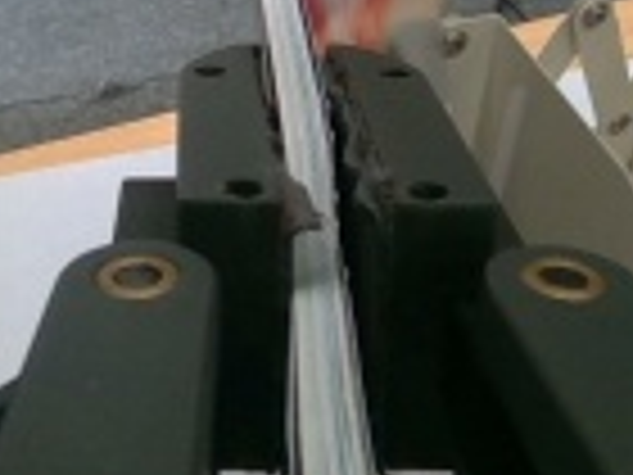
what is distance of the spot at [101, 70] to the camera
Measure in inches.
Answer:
57.5 in
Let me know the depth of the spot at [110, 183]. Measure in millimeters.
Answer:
444 mm
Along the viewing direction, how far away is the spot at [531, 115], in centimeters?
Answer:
27.8 cm
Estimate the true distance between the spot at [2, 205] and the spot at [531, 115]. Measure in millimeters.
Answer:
257 mm
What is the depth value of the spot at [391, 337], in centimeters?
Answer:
8.6 cm
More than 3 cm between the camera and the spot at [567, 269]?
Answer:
Yes
